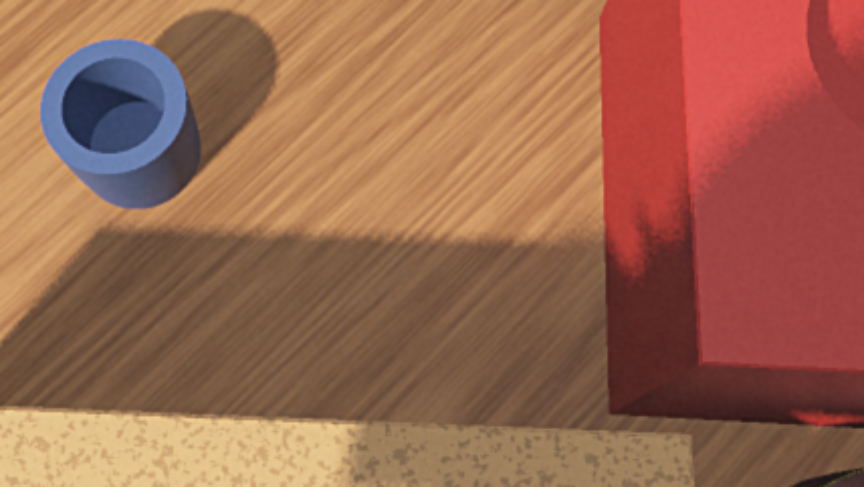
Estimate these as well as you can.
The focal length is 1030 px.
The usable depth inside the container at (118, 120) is 0.9 inches.
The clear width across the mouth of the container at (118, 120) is 0.9 inches.
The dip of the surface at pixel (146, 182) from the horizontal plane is 88°.
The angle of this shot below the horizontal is 73°.
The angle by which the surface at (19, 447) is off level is 0°.
